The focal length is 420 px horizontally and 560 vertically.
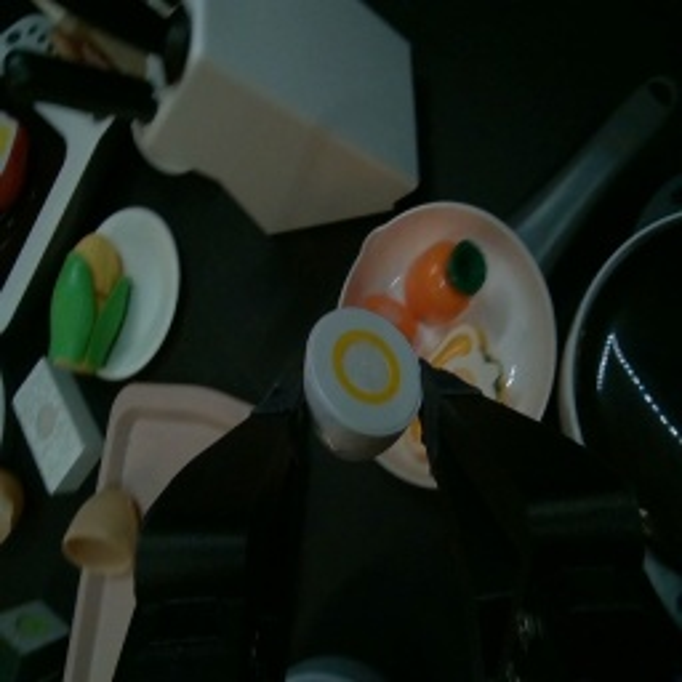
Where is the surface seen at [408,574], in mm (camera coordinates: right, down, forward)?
(37, 100, 236)

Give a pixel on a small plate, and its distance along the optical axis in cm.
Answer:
(499, 344), 24.1 cm

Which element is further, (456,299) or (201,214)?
(201,214)

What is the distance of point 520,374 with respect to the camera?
0.757ft

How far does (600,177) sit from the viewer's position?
23.3 cm

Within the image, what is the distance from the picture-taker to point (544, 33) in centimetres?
26.7

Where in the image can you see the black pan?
(640, 318)

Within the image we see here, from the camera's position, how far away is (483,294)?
247 mm

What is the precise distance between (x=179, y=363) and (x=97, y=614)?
0.492 ft

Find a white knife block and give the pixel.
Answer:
(281, 94)

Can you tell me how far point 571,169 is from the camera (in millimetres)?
240

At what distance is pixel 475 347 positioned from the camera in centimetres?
23.4

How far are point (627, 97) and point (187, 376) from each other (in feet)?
1.03

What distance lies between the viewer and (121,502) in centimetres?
29.2

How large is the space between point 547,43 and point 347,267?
0.17m

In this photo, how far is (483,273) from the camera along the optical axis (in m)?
0.23

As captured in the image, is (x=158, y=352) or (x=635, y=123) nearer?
(x=635, y=123)

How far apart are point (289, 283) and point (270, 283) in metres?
0.01

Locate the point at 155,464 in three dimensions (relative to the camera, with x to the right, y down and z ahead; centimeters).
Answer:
(-13.4, 6.7, 29.7)
